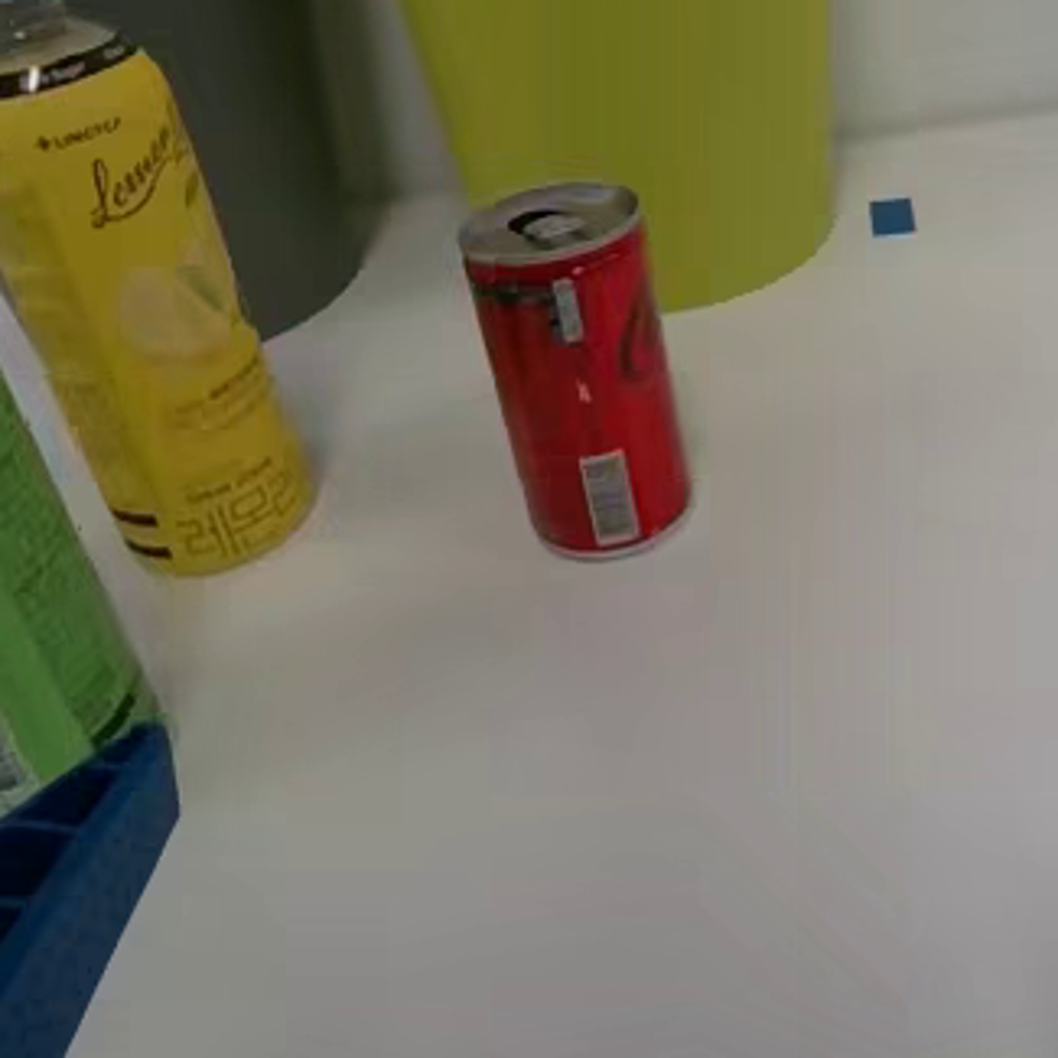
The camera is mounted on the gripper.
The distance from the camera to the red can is 0.356 m.
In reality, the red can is 0.050 m wide.
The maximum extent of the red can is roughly 0.113 m.
